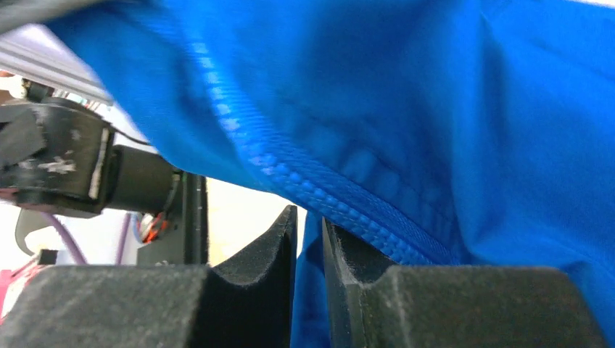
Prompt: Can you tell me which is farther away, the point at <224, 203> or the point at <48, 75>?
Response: I think the point at <48, 75>.

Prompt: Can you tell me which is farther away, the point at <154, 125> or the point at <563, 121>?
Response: I think the point at <563, 121>.

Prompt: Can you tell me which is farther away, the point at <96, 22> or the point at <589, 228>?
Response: I think the point at <589, 228>.

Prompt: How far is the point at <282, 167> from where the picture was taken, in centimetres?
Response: I'd say 9.8 cm.

